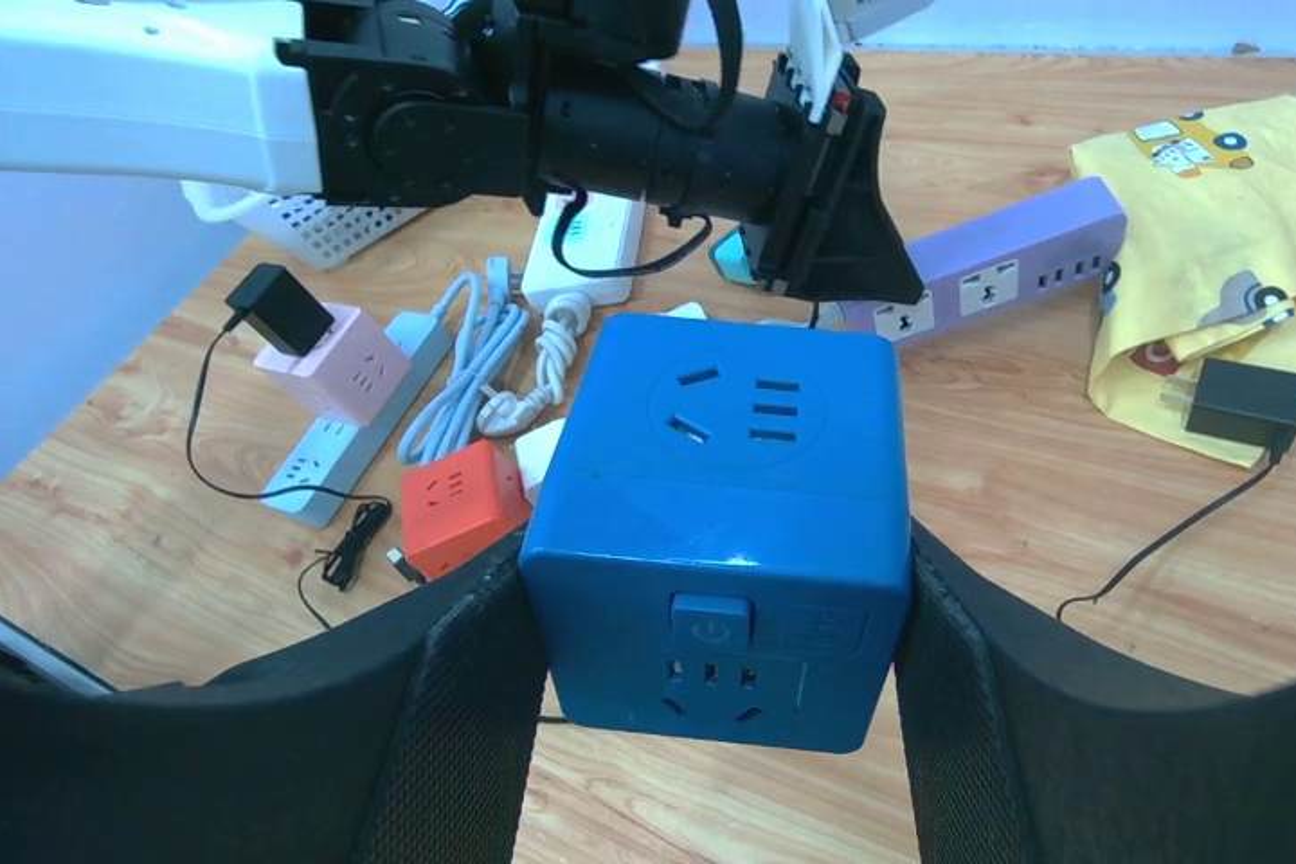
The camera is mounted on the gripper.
From the image, the width of the blue cube socket is estimated at 2.2 inches.
The breadth of the black adapter at pixel (270, 297) is about 1.5 inches.
Between the black adapter at pixel (270, 297) and the blue cube socket, the object deeper in the scene is the black adapter.
In this image, the depth of the yellow cloth at pixel (1287, 216) is roughly 17.5 inches.
